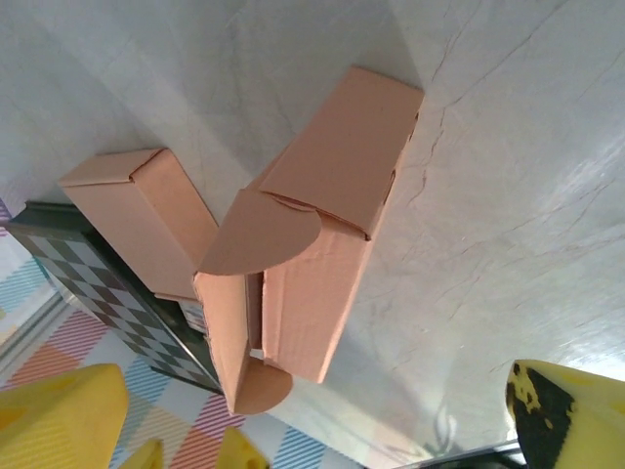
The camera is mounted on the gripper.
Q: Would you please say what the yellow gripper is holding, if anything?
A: Nothing, it appears empty.
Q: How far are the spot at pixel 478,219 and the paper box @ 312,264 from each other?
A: 130 millimetres
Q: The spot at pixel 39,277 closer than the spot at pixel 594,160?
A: No
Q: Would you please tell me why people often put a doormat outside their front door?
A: People put a doormat there so that visitors can wipe dirt and moisture off their shoes before coming in.
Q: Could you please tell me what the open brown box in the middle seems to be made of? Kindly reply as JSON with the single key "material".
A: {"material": "cardboard"}
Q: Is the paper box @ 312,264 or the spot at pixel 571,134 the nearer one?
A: The paper box @ 312,264
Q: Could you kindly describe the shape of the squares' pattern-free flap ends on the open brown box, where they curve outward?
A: Rounded, roughly semicircular.
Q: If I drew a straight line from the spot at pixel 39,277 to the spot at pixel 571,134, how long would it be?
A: 856 millimetres
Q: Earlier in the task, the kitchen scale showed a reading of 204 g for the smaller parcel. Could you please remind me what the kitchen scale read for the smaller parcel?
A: The kitchen scale read 204 g for the smaller parcel.
